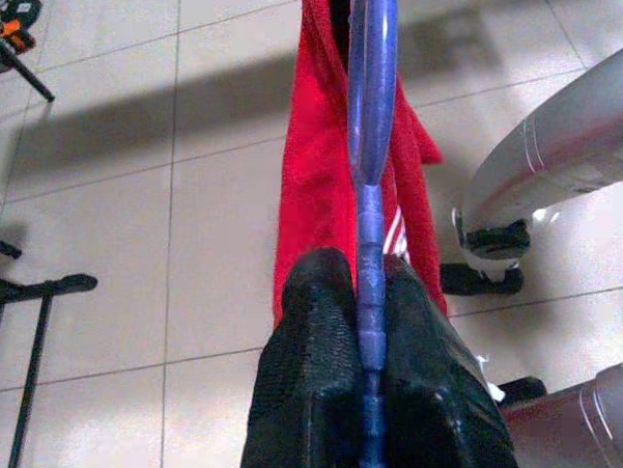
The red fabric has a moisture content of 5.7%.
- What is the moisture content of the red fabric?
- The red fabric's moisture content is 5.7%.
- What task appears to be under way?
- Handling a hanger-like object with red cloth
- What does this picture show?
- A dark gripper holds a glossy blue-purple rod-like object with red fabric beneath it, above a pale tiled floor with grey, rounded furniture-like parts on the right and black bars on the left.
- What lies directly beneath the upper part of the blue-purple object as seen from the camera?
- Red fabric
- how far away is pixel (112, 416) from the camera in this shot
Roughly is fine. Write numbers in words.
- Eight hundred seventy-seven millimetres
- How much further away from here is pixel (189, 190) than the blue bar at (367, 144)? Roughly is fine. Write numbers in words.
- One thousand six millimetres
